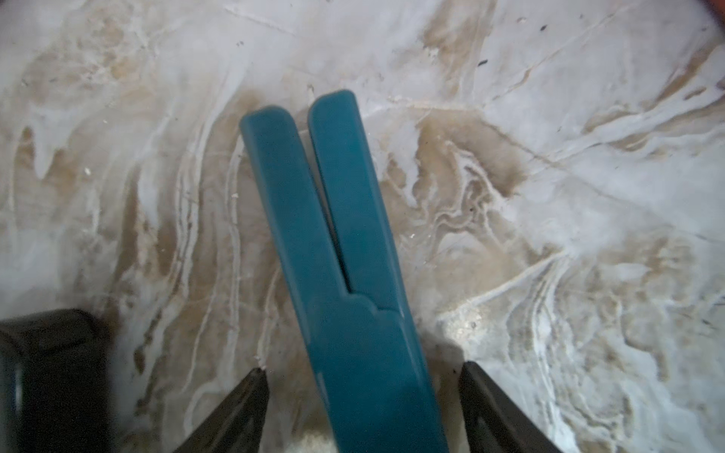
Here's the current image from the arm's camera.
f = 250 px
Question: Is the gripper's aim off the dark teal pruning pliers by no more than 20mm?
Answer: no

